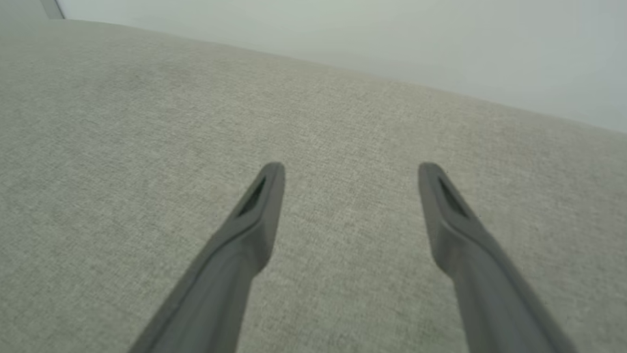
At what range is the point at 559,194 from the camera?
18.5 cm

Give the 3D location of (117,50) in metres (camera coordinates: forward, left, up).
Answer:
(0.372, 0.212, 0.137)

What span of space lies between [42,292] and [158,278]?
0.163 feet

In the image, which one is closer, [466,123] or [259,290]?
[259,290]

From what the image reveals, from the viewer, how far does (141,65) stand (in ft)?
1.094

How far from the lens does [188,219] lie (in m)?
0.181

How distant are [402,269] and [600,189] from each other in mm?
145

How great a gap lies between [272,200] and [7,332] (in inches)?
5.28

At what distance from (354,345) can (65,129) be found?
0.243 meters

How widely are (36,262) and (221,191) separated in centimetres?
8.9

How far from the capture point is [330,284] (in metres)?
0.150

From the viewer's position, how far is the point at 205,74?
1.047 ft

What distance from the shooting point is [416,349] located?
0.421ft

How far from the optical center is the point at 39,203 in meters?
0.194

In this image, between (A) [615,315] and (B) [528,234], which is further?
(B) [528,234]

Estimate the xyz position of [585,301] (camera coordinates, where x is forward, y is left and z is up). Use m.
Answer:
(0.136, -0.119, -0.055)

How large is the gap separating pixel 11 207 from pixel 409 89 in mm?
294

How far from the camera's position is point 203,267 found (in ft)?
0.246

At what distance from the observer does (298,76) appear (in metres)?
0.319

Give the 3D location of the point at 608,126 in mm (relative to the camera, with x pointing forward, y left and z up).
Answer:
(390, -384, 64)

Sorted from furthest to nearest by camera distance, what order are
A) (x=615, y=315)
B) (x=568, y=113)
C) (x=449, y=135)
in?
1. (x=568, y=113)
2. (x=449, y=135)
3. (x=615, y=315)

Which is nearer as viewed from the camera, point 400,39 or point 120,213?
point 120,213

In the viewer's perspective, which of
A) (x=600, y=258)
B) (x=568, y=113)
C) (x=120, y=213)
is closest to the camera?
(x=600, y=258)
